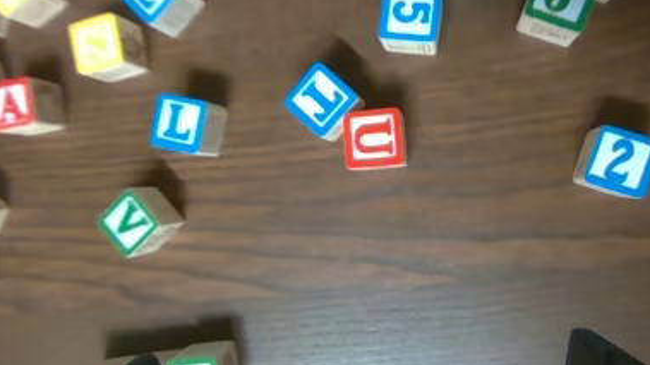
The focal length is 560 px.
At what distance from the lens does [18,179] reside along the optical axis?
1.228 ft

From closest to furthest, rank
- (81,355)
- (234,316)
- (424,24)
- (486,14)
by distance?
1. (424,24)
2. (486,14)
3. (234,316)
4. (81,355)

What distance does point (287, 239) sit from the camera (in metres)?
0.333

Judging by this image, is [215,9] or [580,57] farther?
[215,9]

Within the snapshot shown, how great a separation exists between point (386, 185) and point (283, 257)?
0.246ft

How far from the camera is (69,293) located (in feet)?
1.201

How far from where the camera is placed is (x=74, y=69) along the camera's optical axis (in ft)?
1.197

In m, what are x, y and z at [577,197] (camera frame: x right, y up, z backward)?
(0.138, -0.008, -0.297)

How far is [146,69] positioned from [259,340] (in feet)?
0.591

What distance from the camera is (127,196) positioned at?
32.3 cm

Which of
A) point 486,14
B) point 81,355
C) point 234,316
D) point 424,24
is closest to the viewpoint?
point 424,24

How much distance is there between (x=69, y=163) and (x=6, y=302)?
10.4 cm

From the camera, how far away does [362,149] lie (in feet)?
0.960

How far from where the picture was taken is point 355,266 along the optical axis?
324 millimetres

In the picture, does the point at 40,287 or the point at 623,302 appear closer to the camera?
the point at 623,302

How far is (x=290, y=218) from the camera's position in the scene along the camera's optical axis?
33.3 centimetres

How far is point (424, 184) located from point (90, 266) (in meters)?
0.219

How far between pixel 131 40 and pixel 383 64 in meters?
0.151

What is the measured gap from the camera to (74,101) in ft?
1.197

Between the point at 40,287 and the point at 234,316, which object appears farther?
the point at 40,287

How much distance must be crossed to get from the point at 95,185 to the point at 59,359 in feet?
0.382

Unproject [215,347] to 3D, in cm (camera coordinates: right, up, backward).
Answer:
(-6.4, -9.7, -33.0)

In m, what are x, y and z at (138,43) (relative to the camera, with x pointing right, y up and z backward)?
(-0.114, 0.085, -0.344)
